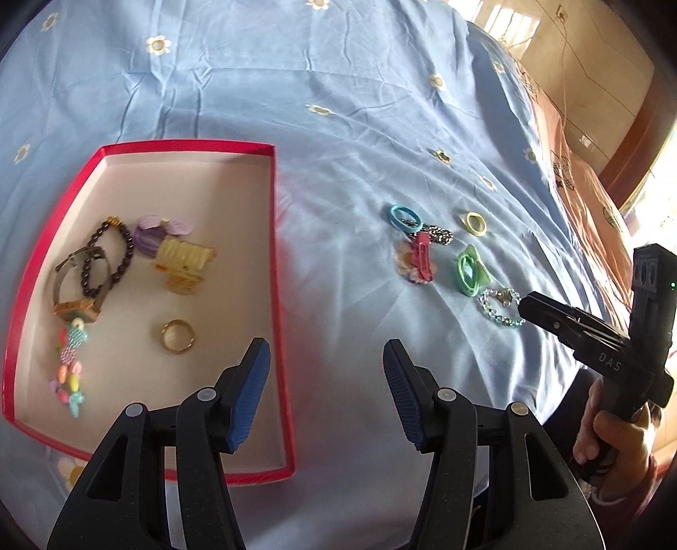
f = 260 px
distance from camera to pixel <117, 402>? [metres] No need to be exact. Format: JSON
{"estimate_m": 0.11}
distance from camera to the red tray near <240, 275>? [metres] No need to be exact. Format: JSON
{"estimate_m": 0.18}
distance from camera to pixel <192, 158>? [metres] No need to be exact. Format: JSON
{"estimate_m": 0.23}
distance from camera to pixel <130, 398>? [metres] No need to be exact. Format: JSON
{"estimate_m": 0.11}
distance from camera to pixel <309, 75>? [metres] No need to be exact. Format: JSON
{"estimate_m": 0.38}
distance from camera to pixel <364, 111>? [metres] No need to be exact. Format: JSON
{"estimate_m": 0.39}
